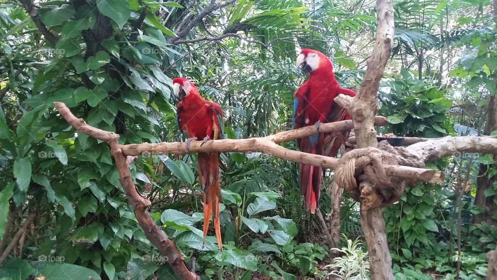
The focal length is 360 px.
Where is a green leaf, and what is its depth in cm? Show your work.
Location: (238, 259)
Opposite edges: (216, 253), (257, 263)
Size in pixels = √((257 - 216)² + (263 - 253)²) = 42 px
Real size ≈ 21.9 cm
Distance from the camera = focal length · real size / size in pixels = 360 · 21.9 / 42 = 187.7 cm
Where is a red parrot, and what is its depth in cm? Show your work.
Location: (206, 129)
Opposite edges: (189, 81), (220, 249)
Size in pixels = √((220 - 189)² + (249 - 81)²) = 171 px
Real size ≈ 88.6 cm
Distance from the camera = focal length · real size / size in pixels = 360 · 88.6 / 171 = 186.5 cm
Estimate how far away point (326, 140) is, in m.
1.786
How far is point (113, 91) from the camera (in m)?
1.610
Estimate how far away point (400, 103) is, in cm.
242.5
